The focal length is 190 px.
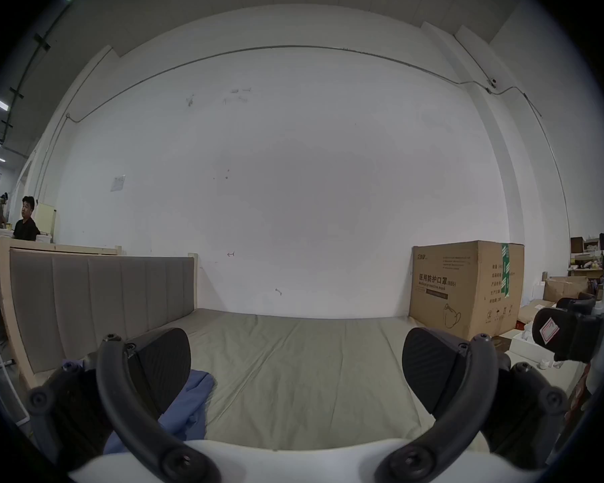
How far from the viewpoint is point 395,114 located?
4.291 ft

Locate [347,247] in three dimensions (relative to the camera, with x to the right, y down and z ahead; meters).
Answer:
(0.300, 0.040, 1.225)

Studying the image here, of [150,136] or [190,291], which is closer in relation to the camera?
[190,291]

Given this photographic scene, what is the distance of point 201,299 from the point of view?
47.11 inches

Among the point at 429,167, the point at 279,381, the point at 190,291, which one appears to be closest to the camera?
the point at 279,381

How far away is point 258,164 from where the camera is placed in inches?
50.17

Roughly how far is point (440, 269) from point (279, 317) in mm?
1018

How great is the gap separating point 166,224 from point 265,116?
116.1cm

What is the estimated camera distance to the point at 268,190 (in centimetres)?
125.8

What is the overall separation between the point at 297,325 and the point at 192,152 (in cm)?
152.9

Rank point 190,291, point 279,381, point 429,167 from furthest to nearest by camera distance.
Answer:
point 429,167, point 190,291, point 279,381

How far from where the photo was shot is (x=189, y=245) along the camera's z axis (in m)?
1.230

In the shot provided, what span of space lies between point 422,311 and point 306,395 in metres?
0.969

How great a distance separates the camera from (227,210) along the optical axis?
1.249 m

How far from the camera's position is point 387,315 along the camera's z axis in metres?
1.185

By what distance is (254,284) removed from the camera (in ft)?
3.960

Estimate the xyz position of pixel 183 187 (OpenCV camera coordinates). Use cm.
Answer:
(-92.9, -42.2, 126.9)

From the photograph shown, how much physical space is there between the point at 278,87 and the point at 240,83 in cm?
39.3

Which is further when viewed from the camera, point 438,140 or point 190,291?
point 438,140

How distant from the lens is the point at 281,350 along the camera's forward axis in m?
0.697

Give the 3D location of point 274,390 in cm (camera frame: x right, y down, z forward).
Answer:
(-7.5, 43.1, 43.6)

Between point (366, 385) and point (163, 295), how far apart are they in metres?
1.003
